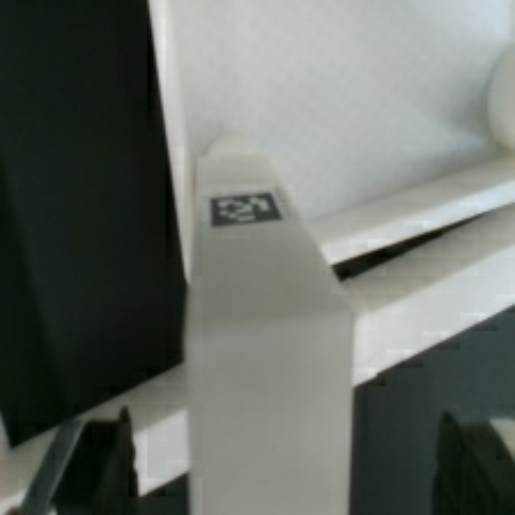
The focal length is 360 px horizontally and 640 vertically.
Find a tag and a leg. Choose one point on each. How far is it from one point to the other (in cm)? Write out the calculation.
Tag: at (244, 205), depth ≈ 11.6 cm
Leg: at (265, 346), depth ≈ 6.7 cm
Offset in the image plane ≈ 1.9 cm
Depth offset = 11.6 - 6.7 = 4.9 cm
Total distance = sqrt(offset in the image plane^2 + depth offset^2) = sqrt(1.9^2 + 4.9^2) = 5.3 cm
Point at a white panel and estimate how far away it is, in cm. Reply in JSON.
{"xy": [346, 116], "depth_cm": 19.8}
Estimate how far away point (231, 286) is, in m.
0.08
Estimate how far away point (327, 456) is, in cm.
7.3
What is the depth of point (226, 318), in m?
0.07
